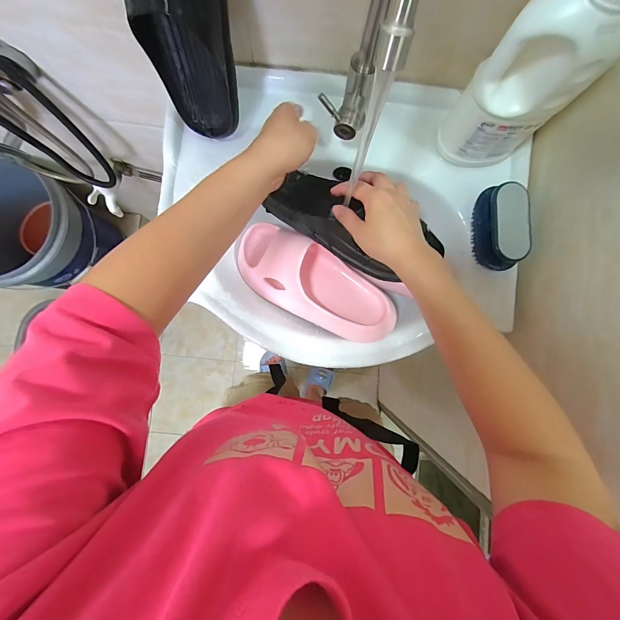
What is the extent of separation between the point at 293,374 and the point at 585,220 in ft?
3.406

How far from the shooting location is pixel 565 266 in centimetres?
37.9

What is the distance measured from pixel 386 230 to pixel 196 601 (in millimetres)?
297

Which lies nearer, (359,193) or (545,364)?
(359,193)

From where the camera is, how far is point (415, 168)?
0.467m

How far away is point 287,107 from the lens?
305mm

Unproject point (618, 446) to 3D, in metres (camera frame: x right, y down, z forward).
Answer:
(0.302, 0.133, 0.307)

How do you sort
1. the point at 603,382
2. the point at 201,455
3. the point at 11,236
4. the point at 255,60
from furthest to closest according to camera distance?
the point at 11,236 > the point at 255,60 > the point at 603,382 > the point at 201,455

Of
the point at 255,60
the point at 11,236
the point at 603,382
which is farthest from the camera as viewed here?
the point at 11,236

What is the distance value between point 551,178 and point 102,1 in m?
0.590

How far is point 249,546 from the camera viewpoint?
0.533 feet

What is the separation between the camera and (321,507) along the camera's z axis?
0.194 m

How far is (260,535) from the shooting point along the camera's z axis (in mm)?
170

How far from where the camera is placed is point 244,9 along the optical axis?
35.9cm

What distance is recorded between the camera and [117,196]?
75.9 centimetres

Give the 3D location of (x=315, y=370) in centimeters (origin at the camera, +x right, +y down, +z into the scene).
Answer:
(2.1, 23.4, 121.7)

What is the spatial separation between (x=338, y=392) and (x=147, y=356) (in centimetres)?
104.0

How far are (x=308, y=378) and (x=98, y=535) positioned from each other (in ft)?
3.583

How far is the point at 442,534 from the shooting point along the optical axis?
0.653ft

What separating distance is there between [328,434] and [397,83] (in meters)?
0.467

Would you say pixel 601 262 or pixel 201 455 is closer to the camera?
pixel 201 455

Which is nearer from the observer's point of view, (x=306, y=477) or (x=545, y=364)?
(x=306, y=477)

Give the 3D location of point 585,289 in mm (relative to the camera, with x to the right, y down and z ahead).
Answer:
(308, -23, 351)
